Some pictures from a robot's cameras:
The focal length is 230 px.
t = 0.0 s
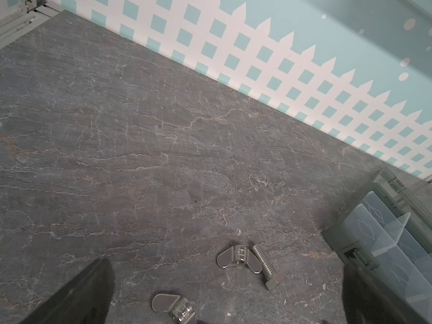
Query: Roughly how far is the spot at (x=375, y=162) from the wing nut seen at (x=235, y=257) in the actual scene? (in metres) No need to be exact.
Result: 0.56
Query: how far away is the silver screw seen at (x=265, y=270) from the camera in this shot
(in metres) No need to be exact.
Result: 0.30
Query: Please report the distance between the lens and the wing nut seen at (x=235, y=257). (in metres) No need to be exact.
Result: 0.30
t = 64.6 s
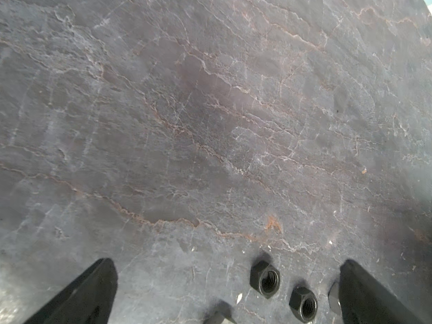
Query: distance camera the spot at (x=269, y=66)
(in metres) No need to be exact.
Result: 0.21
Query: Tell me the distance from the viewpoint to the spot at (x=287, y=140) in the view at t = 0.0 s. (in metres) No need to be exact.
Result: 0.51
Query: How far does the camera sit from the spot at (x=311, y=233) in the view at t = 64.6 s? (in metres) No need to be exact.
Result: 0.22
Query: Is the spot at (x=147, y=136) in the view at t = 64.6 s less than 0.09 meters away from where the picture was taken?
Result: no
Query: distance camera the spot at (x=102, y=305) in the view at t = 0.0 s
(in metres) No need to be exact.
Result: 0.10
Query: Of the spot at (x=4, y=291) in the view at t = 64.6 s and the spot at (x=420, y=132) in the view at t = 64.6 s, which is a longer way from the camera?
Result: spot at (x=420, y=132) in the view at t = 64.6 s
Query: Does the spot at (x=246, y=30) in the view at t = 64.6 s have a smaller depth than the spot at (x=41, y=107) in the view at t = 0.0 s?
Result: yes
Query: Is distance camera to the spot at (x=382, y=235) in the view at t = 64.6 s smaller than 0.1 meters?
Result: no
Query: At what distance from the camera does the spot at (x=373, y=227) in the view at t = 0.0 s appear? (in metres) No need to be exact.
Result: 0.37
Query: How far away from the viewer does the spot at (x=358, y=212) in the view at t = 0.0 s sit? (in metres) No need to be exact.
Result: 0.38
